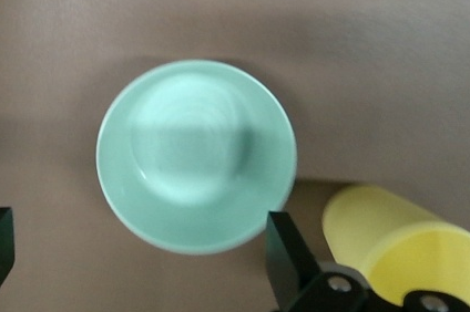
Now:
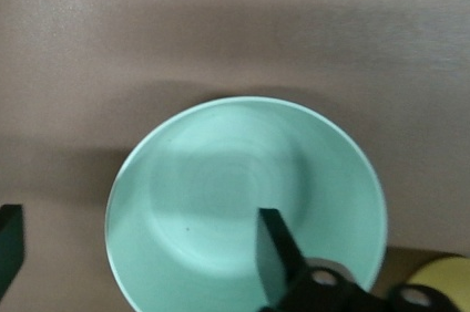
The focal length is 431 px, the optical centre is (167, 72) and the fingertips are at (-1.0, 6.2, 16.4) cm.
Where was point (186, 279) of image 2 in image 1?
[160, 205]
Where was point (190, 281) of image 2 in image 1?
[163, 207]
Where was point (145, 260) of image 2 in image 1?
[129, 190]
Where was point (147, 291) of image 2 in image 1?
[133, 210]
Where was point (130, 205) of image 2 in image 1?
[116, 148]
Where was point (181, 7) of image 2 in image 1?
[151, 1]
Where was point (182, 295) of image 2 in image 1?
[158, 216]
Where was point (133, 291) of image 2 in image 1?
[119, 206]
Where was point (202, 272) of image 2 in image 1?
[172, 202]
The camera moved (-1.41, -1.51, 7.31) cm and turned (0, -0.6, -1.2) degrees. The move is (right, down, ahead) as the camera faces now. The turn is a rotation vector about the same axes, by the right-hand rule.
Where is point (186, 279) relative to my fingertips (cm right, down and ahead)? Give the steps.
Same point in image 1: (160, 205)
Lens distortion: small
Without the rotation = (160, 205) rotated by (0, 0.6, 1.2) degrees = (162, 205)
Disparity in y = 205 − 279 = -74 px
Pixels from centre = 205 − 72 = 133 px
Depth = (focal length × move down − pixels from centre × move ahead) / disparity = (431 × (-1.51) − 133 × 7.31) / (-74) = (-650.81 − 972.23) / (-74) = -1623.04 / (-74) = 21.9 cm
Right of the camera = (x − centre x) × depth / focal length = (186 − 167) × 21.9 / 431 = 1.0 cm
Down from the camera = (y − centre y) × depth / focal length = (279 − 72) × 21.9 / 431 = 10.5 cm
From the fingertips = (right, down, depth) − fingertips = (1.0, 10.5, 21.9) − (-1.0, 6.2, 16.4) = (2.0, 4.3, 5.5) cm
Between the fingers? no
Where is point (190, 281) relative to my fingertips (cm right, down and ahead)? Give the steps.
Same point in image 1: (163, 207)
Lens distortion: small
Without the rotation = (163, 207) rotated by (0, 0.6, 1.2) degrees = (165, 207)
Disparity in y = 207 − 281 = -74 px
Pixels from centre = 207 − 72 = 135 px
Depth = (focal length × move down − pixels from centre × move ahead) / disparity = (431 × (-1.51) − 135 × 7.31) / (-74) = (-650.81 − 986.85) / (-74) = -1637.66 / (-74) = 22.1 cm
Right of the camera = (x − centre x) × depth / focal length = (190 − 167) × 22.1 / 431 = 1.2 cm
Down from the camera = (y − centre y) × depth / focal length = (281 − 72) × 22.1 / 431 = 10.7 cm
From the fingertips = (right, down, depth) − fingertips = (1.2, 10.7, 22.1) − (-1.0, 6.2, 16.4) = (2.2, 4.5, 5.7) cm
Between the fingers? no
